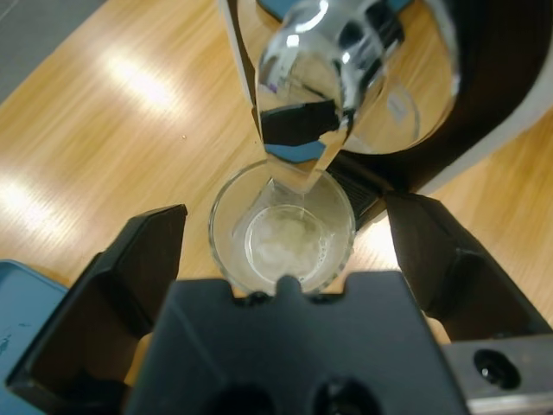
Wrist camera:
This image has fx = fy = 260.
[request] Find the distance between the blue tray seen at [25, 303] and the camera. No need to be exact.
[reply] The blue tray seen at [25, 303] sits about 22 centimetres away.
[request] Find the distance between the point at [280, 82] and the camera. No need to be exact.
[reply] The point at [280, 82] sits about 6 centimetres away.
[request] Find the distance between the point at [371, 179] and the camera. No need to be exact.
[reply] The point at [371, 179] sits about 12 centimetres away.
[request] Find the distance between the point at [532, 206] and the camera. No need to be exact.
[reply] The point at [532, 206] sits about 23 centimetres away.
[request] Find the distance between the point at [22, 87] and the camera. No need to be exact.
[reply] The point at [22, 87] sits about 28 centimetres away.
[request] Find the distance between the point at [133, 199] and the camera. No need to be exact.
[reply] The point at [133, 199] sits about 24 centimetres away.
